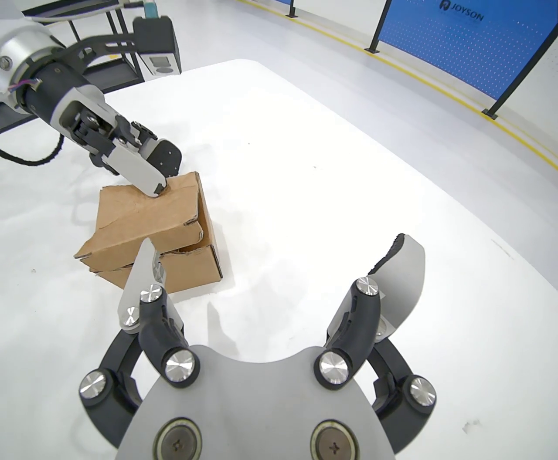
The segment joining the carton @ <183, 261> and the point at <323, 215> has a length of 0.176 m.
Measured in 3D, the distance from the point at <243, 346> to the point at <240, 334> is 0.011 m.
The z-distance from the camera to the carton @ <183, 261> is 0.179 m.
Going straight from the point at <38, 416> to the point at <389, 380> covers 0.269 m.
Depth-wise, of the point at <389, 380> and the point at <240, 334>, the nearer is the point at <389, 380>.
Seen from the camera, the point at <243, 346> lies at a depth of 0.194 m.
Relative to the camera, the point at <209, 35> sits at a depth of 2.224 m.
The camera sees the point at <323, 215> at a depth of 0.270 m.
